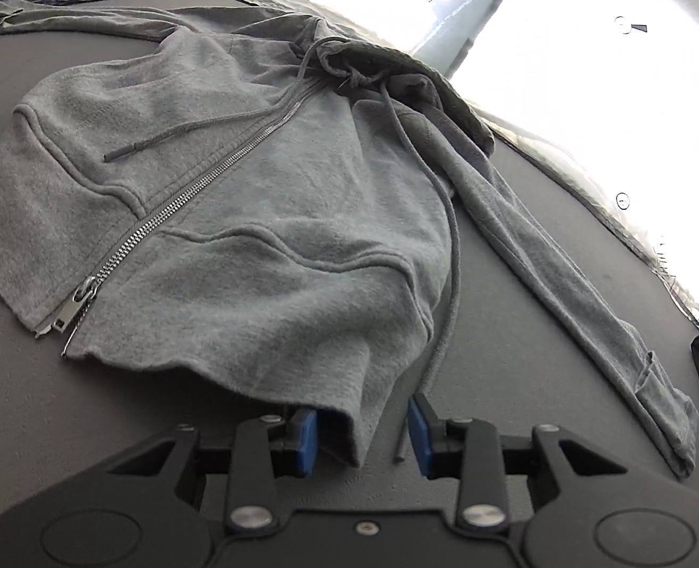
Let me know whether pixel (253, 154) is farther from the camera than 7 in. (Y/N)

Y

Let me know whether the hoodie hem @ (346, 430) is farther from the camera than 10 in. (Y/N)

N

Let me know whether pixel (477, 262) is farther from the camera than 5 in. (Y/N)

Y

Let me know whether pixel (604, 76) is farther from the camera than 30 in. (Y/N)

N

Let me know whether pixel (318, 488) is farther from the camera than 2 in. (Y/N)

Y

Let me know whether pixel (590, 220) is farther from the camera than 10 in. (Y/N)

Y

